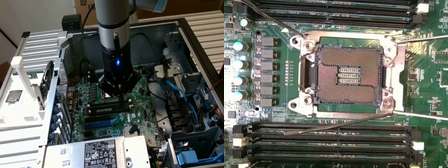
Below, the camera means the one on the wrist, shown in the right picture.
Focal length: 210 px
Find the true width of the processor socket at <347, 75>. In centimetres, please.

5.8

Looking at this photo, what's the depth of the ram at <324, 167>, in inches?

6.9

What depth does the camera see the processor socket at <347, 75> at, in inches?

7.5

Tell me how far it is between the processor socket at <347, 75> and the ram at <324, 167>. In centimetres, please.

8.1

